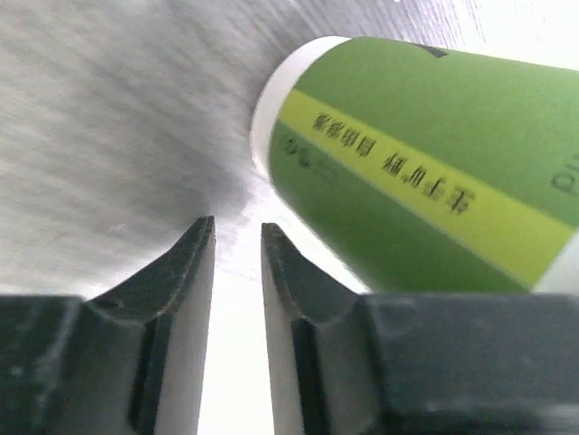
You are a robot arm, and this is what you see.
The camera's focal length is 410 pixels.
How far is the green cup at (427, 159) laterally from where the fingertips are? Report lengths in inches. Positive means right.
1.6
